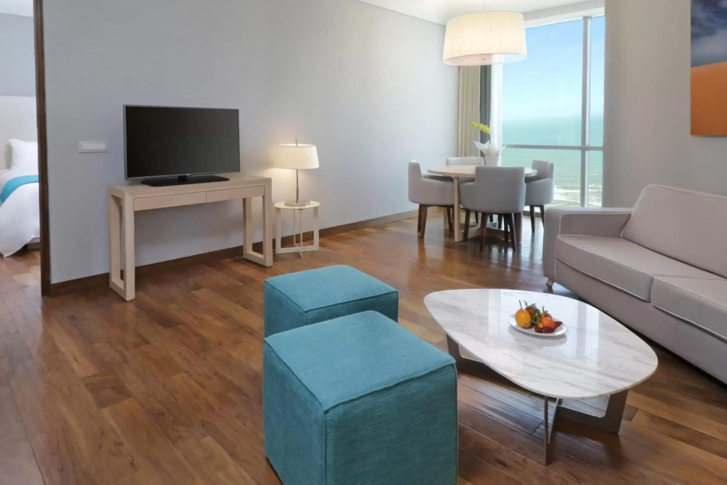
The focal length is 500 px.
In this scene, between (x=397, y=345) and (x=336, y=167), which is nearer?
(x=397, y=345)

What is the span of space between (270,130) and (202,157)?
0.97 metres

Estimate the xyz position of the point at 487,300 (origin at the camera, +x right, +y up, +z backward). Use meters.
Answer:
(0.59, -0.27, -2.39)

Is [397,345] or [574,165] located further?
[574,165]

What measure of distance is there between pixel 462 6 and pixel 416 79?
103cm

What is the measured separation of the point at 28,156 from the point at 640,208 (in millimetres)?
6549

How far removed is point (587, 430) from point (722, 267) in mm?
1423

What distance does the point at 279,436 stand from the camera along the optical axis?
1618 mm

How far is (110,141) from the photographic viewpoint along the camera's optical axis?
12.2 feet

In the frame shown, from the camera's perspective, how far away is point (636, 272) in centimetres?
279

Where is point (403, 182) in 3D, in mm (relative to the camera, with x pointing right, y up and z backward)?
(528, 805, -6715)

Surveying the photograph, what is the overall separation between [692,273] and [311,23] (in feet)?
13.4

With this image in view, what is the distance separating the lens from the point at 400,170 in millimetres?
6606

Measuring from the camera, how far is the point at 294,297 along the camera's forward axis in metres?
2.20

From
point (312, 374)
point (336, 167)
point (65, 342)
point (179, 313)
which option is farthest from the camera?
point (336, 167)

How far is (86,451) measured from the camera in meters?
1.79

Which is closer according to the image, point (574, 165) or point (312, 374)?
point (312, 374)

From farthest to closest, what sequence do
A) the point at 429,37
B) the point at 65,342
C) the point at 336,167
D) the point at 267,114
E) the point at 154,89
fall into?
1. the point at 429,37
2. the point at 336,167
3. the point at 267,114
4. the point at 154,89
5. the point at 65,342

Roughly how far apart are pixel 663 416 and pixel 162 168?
3515 mm

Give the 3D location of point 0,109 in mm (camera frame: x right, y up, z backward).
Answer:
(-4490, 1646, -5961)

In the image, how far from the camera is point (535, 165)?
5.87 meters

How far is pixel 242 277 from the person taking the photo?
4055mm

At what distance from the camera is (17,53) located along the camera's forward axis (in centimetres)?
607
